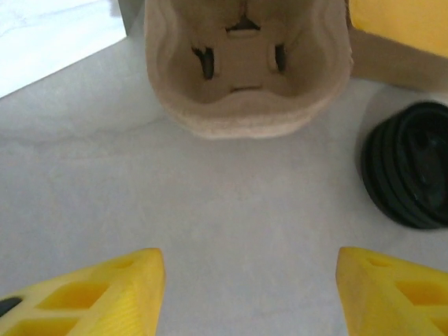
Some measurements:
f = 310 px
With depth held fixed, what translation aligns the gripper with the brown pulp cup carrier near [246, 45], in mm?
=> left by 1 and up by 45
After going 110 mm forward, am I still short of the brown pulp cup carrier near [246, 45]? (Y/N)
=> Y.
